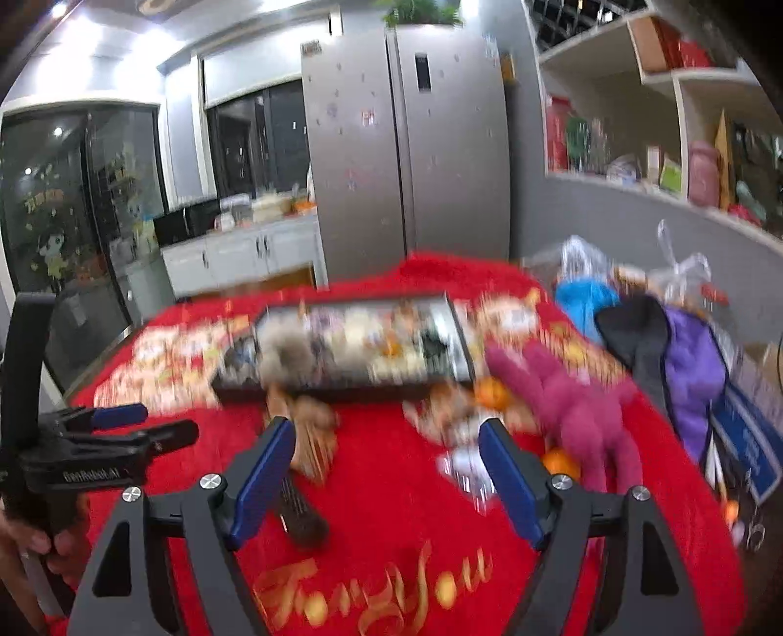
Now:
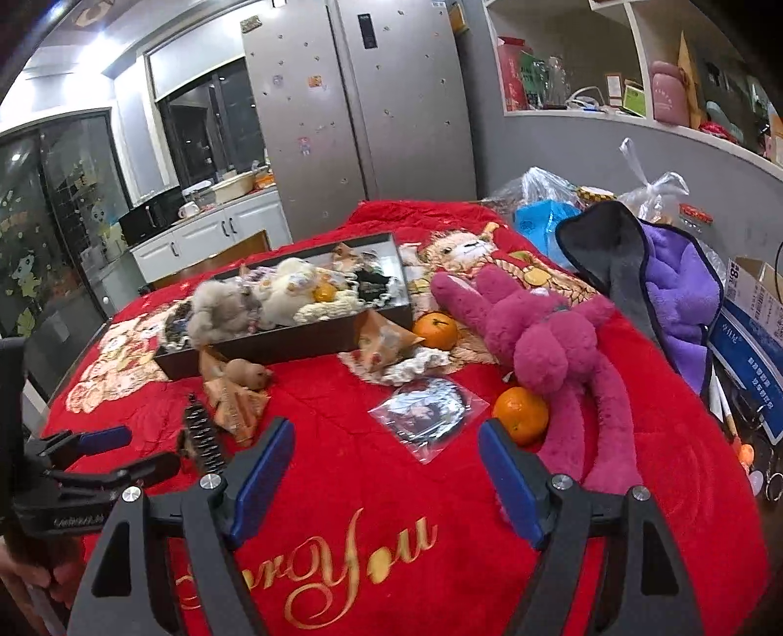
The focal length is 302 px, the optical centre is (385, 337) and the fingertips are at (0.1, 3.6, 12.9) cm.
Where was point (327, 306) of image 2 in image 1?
[394, 362]
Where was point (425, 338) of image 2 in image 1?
[482, 404]
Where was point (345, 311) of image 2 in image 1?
[411, 369]
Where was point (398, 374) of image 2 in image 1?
[458, 434]
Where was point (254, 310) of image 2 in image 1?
[321, 356]
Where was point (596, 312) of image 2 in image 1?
[623, 393]
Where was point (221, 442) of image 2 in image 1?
[294, 482]
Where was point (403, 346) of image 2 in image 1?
[462, 408]
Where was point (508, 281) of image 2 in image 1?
[551, 357]
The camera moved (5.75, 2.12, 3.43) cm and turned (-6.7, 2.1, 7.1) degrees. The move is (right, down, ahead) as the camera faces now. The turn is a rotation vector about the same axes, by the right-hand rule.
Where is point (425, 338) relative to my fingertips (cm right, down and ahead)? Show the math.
In image 1: (482, 404)
Lens distortion: too large to triangulate
Depth ~ 25.4 cm
Right of the camera = (x - centre x) * depth / focal length = (425 - 385) * 25.4 / 302 = 3.4 cm
Down from the camera = (y - centre y) * depth / focal length = (338 - 337) * 25.4 / 302 = 0.1 cm
From the fingertips = (right, down, depth) - fingertips = (3.4, 0.1, 25.4) - (0.1, 3.6, 12.9) = (3.3, -3.5, 12.5) cm
Between the fingers? no
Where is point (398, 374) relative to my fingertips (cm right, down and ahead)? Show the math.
In image 1: (458, 434)
Lens distortion: too large to triangulate
Depth ~ 22.5 cm
Right of the camera = (x - centre x) * depth / focal length = (398 - 385) * 22.5 / 302 = 1.0 cm
Down from the camera = (y - centre y) * depth / focal length = (374 - 337) * 22.5 / 302 = 2.8 cm
From the fingertips = (right, down, depth) - fingertips = (1.0, 2.8, 22.5) - (0.1, 3.6, 12.9) = (0.9, -0.8, 9.6) cm
Between the fingers? no
